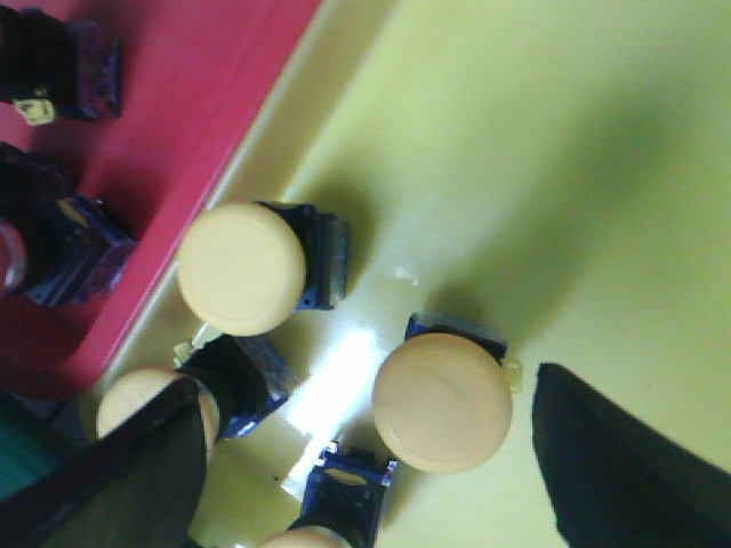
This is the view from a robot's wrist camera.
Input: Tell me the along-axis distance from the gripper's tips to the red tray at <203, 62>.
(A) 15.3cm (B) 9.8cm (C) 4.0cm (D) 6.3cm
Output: A
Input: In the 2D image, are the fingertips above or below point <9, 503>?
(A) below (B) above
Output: B
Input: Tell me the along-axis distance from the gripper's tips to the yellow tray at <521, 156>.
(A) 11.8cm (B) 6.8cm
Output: A
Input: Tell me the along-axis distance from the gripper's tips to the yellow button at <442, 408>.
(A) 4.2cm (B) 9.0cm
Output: A
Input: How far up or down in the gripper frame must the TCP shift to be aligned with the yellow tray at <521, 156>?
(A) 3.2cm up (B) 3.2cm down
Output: A
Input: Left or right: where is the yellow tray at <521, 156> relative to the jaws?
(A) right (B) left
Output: A
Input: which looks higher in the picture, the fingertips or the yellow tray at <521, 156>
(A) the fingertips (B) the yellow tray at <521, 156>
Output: B
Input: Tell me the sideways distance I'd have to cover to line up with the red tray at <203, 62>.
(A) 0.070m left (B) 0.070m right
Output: A
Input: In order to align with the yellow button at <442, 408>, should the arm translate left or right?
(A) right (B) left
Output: A
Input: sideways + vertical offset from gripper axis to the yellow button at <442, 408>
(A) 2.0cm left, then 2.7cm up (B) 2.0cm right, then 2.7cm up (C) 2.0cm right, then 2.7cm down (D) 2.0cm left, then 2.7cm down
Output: C
